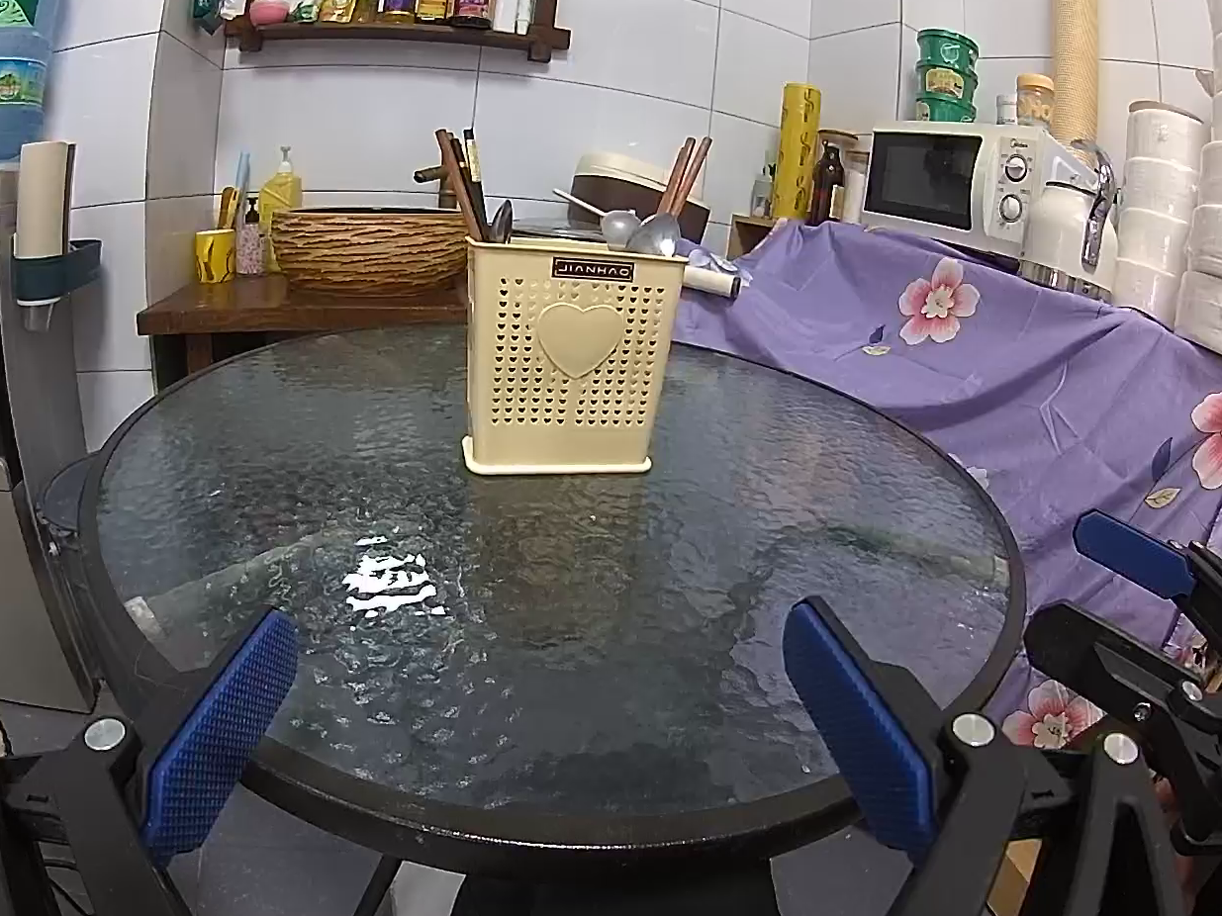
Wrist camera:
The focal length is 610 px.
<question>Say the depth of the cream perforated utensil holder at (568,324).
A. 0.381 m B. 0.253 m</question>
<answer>A</answer>
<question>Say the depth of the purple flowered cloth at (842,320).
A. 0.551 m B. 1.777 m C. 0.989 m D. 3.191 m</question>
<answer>C</answer>
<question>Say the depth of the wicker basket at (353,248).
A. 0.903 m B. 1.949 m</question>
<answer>A</answer>
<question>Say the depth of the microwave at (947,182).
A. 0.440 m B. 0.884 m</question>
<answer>B</answer>
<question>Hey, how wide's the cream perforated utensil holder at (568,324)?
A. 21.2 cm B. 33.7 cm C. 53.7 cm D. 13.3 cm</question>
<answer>D</answer>
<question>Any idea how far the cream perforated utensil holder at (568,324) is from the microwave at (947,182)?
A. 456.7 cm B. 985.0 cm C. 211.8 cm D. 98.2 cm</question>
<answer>D</answer>
